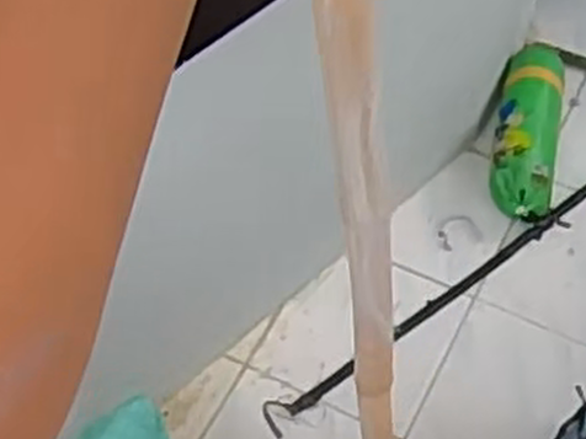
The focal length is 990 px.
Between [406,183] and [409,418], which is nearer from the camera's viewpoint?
[409,418]

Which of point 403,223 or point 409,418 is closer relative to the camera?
point 409,418

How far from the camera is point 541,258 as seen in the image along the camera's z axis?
5.875ft

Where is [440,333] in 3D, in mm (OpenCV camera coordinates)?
(255, 199, 1720)

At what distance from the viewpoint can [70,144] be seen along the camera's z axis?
21.8 centimetres

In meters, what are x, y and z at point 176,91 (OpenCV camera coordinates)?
(-0.195, -0.214, 1.658)

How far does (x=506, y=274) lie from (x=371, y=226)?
1.294m

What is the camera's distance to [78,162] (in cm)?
22.0

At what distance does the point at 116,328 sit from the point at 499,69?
867mm

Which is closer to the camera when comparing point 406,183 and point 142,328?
point 142,328

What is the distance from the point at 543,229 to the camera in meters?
1.824

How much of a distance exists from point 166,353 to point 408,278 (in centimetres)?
44.9

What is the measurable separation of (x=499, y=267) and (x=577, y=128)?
0.374 meters

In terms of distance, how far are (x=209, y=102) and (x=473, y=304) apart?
57.7cm

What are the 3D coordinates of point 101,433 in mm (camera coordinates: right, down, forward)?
(-223, 250, 1154)

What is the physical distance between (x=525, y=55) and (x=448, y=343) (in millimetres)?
612

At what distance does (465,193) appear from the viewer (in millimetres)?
1857

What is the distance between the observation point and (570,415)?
1574 mm

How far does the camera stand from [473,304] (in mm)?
1738

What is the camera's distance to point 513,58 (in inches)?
76.27

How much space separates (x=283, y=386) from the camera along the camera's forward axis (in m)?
1.686
